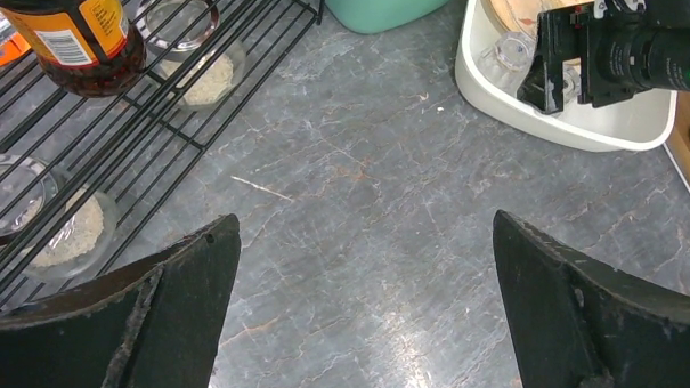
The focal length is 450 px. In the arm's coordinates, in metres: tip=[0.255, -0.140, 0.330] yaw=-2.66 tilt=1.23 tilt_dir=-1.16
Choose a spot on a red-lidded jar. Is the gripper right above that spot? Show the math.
Red-lidded jar: at (59, 0)
Going straight down, the gripper lands at: (302, 297)
Error right in the image ≈ -0.145 m
Error up in the image ≈ 0.126 m
Image right, in the arm's axes = (cos(yaw), sin(yaw)) = (cos(-2.66), sin(-2.66)) = (-0.886, -0.463)
Image up, in the arm's axes = (-sin(yaw), cos(yaw)) = (0.463, -0.886)
Move = error right × image right + error up × image up = -0.145 × (-0.886, -0.463) + 0.126 × (0.463, -0.886) = (0.187, -0.045) m
Target = tip + move = (0.255, -0.140) + (0.187, -0.045) = (0.442, -0.185) m
Length of the move = √(0.187² + (-0.045)²) = 0.192 m
Lined up (within 0.02 m)? 0.192 ≥ 0.02, so no
